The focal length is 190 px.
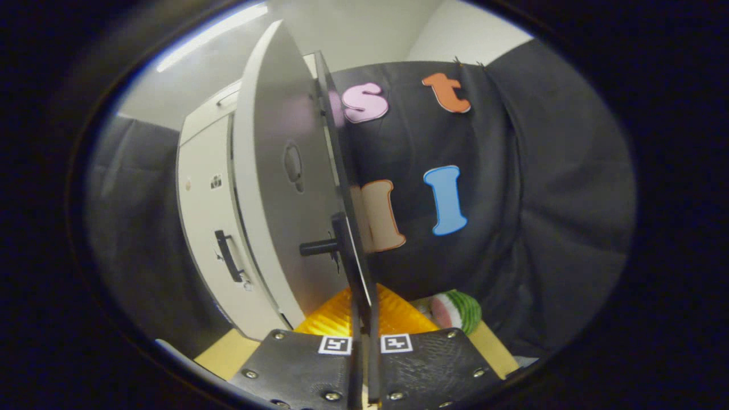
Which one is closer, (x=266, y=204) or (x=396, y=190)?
(x=266, y=204)

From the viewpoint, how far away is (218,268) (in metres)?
0.348

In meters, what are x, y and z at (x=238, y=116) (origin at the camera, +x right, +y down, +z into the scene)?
(-0.081, -0.067, 0.080)

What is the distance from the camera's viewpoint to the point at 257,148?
0.288 feet

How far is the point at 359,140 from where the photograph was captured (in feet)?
2.227

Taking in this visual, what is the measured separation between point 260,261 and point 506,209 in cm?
94.7

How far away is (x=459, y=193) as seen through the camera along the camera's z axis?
2.269ft

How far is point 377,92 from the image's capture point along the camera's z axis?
649 mm

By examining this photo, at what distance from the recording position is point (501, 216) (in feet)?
2.286

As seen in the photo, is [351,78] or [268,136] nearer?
[268,136]

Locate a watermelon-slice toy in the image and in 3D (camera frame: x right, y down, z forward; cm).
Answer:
[455,310], at (32.1, 41.2, 50.1)

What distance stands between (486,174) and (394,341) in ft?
2.709

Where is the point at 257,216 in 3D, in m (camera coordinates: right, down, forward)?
(-0.062, 0.005, 0.090)

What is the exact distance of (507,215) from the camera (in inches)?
27.08

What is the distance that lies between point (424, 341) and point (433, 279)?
0.839m

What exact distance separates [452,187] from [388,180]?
0.886 ft

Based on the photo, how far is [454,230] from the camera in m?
0.719

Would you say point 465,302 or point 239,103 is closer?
point 239,103
